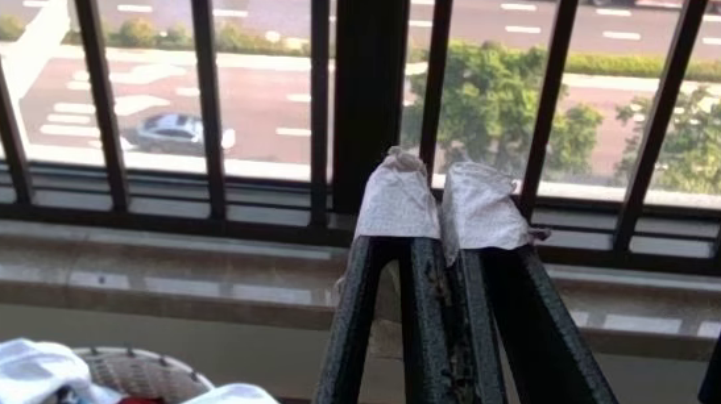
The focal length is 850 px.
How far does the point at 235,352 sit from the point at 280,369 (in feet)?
0.215

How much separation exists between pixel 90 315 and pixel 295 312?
27.4 cm

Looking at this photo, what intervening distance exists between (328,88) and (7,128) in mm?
385

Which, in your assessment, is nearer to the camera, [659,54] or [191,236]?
[659,54]

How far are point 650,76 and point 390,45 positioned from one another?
11.37 inches

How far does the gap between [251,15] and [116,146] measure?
23.1 cm

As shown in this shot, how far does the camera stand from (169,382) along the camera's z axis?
2.940 feet

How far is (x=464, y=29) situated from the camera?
92.9cm

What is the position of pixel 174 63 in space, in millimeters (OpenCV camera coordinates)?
(-213, -159, 991)

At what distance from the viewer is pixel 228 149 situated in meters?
1.082

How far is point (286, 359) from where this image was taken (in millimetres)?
1136

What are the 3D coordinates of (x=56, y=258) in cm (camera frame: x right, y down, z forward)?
(-38.7, 7.2, 109.7)

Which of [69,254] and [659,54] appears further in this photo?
[69,254]

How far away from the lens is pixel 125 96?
1.028 m

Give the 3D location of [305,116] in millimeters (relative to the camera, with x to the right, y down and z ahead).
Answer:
(-67, -104, 1050)

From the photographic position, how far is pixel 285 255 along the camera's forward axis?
1108mm

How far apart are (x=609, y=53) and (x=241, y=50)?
40.8 centimetres

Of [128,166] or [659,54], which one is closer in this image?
[659,54]

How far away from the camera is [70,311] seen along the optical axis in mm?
1099

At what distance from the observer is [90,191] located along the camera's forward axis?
1.098 m

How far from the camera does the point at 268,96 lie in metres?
1.029
